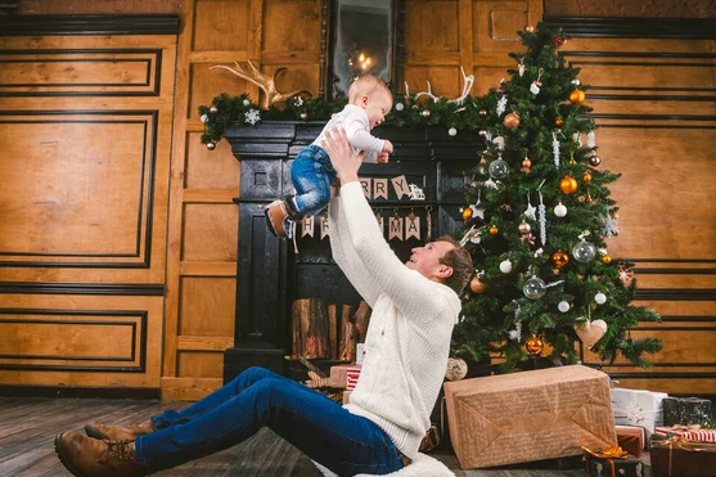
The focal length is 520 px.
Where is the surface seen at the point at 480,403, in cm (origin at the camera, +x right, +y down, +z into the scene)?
(50, 68, 212)

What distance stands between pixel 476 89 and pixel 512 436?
2969 millimetres

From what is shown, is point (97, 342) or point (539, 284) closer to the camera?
point (539, 284)

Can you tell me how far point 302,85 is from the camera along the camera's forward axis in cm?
426

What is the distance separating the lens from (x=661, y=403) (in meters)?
2.46

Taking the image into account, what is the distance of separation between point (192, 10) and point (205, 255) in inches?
82.3

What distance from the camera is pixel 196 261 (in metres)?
4.10

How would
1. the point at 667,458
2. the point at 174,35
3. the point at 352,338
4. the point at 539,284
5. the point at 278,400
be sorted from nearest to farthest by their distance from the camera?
the point at 278,400, the point at 667,458, the point at 539,284, the point at 352,338, the point at 174,35

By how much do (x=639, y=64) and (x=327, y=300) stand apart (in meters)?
3.26

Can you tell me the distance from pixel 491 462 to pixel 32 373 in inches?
144

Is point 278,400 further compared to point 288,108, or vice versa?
point 288,108

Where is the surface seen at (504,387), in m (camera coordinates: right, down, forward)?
(0.61, 0.62, 2.15)

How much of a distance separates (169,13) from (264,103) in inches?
46.3

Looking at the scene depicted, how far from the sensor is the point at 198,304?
407 cm

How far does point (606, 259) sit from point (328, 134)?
1.78 m

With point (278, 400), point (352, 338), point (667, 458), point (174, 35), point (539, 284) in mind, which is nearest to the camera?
point (278, 400)

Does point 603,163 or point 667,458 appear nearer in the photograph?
point 667,458

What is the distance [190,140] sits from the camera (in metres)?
4.25

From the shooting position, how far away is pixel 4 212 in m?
4.22

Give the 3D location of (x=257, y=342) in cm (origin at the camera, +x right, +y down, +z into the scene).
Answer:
(-73, 76, 372)

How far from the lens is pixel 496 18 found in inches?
170

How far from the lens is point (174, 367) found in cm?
400

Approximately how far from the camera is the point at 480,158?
12.5ft
